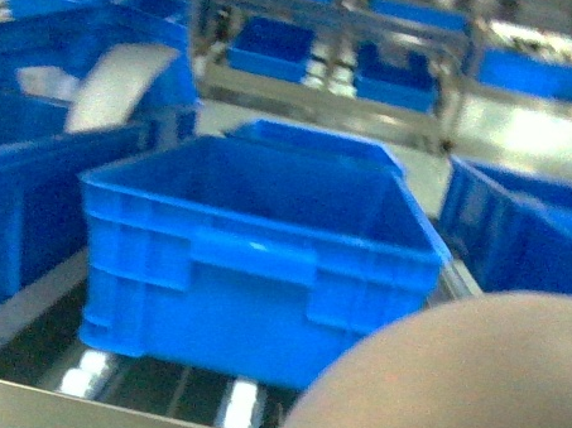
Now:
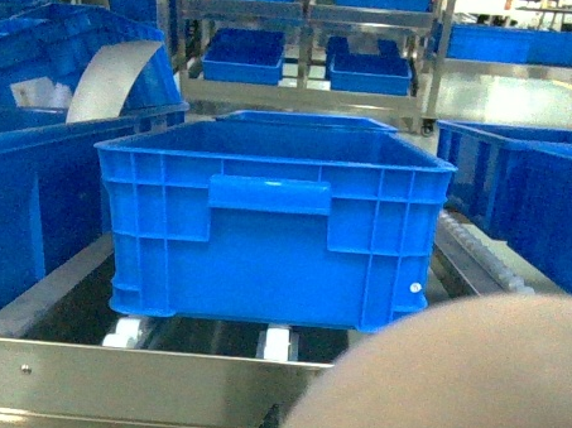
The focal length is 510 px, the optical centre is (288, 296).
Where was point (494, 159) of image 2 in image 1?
[499, 216]
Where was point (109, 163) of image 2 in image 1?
[93, 196]
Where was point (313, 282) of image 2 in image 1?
[288, 345]
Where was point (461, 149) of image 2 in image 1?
[471, 194]
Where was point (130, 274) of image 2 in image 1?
[103, 309]
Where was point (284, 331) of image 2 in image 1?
[252, 387]
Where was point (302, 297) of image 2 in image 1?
[274, 358]
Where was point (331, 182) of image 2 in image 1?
[318, 252]
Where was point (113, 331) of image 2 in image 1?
[77, 365]
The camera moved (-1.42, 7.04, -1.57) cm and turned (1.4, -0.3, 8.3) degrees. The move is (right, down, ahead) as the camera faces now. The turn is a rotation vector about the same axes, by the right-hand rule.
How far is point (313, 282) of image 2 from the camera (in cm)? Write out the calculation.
Match in image 1: (288, 345)
Lens distortion: small
Corrected for the turn = (288, 345) rotated by (-1.4, 0.3, -8.3) degrees = (299, 357)
Disparity in y = 357 - 282 = 75 px
Pixels from centre = 357 - 296 = 61 px
Depth = (focal length · move down - pixels from centre · move ahead) / disparity = (510 · 7.04 - 61 · (-1.57)) / 75 = (3590.4 - (-95.77)) / 75 = 3686.17 / 75 = 49.1 cm
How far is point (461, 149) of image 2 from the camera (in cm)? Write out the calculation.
Match in image 1: (471, 194)
Lens distortion: small
Corrected for the turn = (471, 194) rotated by (-1.4, 0.3, -8.3) degrees = (457, 181)
Disparity in y = 181 - 149 = 32 px
Pixels from centre = 181 - 296 = -115 px
Depth = (focal length · move down - pixels from centre · move ahead) / disparity = (510 · 7.04 - (-115) · (-1.57)) / 32 = (3590.4 - 180.55) / 32 = 3409.85 / 32 = 106.6 cm
